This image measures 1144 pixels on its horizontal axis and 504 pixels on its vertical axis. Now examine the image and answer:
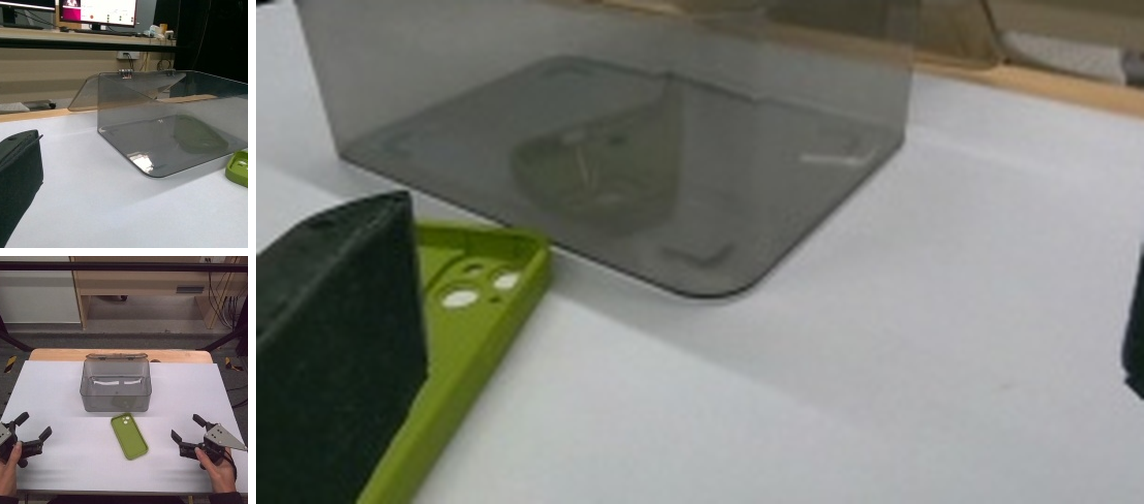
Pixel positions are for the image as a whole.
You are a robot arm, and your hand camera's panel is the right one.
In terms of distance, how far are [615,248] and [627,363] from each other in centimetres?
4.9

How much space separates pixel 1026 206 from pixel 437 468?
0.777 feet

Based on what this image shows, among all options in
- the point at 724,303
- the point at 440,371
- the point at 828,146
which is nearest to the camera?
the point at 440,371

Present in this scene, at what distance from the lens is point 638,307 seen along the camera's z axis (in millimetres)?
274

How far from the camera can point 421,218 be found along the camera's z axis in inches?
12.88

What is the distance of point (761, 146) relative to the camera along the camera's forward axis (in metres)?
0.253

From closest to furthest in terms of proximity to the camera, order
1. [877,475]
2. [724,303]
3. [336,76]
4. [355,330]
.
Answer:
[355,330] < [877,475] < [724,303] < [336,76]

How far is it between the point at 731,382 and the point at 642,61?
98 mm

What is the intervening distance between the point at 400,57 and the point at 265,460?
0.269 meters

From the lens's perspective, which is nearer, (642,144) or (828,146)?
(642,144)

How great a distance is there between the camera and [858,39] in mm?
289

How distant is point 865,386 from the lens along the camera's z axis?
0.239 meters

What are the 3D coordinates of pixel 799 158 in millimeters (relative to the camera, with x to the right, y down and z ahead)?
(34, -33, 278)

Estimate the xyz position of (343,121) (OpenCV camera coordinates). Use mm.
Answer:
(-158, -58, 354)

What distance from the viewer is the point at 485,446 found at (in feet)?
0.734

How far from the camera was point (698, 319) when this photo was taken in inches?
10.54

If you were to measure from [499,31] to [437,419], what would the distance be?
126 mm

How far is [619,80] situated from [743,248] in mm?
67

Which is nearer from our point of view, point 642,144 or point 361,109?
point 642,144

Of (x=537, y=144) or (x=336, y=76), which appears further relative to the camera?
(x=336, y=76)

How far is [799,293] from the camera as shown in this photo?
0.278 metres

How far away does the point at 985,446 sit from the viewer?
0.219 meters

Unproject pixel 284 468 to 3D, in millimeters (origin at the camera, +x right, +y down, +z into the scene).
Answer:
(-35, 18, 70)
